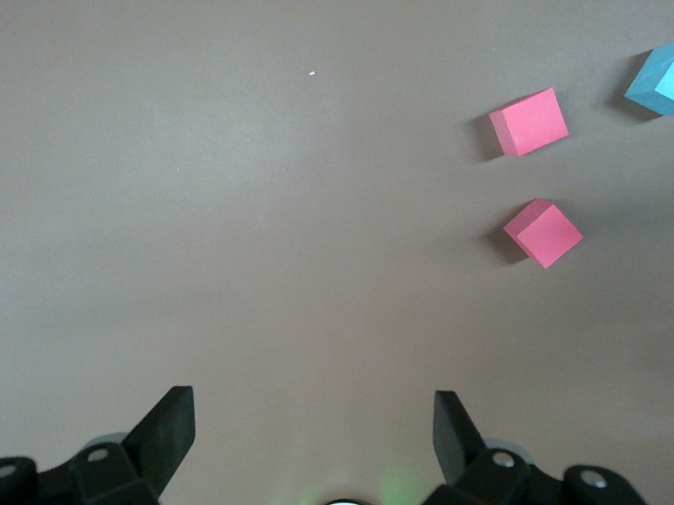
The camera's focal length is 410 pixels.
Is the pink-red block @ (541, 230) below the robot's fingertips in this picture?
no

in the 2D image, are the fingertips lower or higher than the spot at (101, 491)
higher

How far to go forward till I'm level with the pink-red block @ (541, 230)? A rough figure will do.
roughly 14 in

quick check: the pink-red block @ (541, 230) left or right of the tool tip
right

